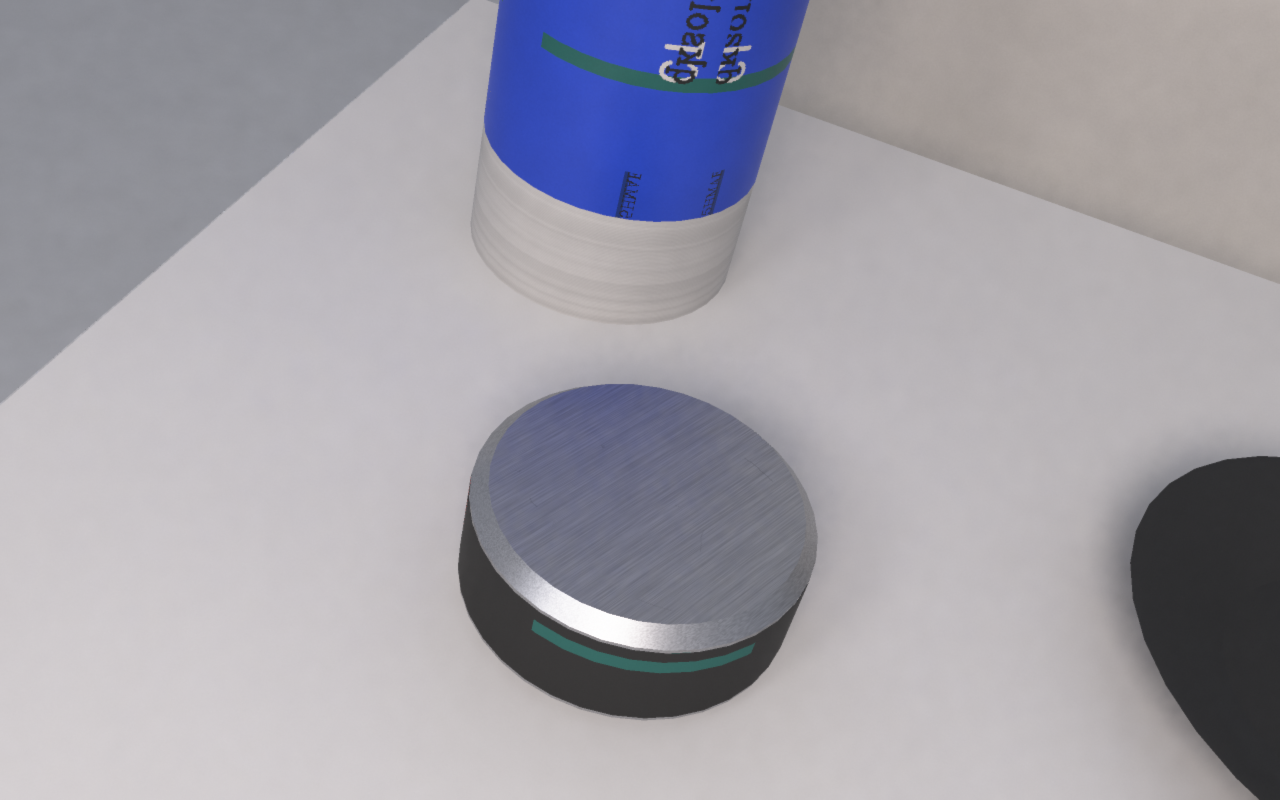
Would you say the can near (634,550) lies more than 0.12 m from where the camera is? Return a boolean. True
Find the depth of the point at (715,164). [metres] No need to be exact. 0.39 m.
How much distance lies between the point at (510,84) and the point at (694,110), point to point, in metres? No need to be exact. 0.06 m.
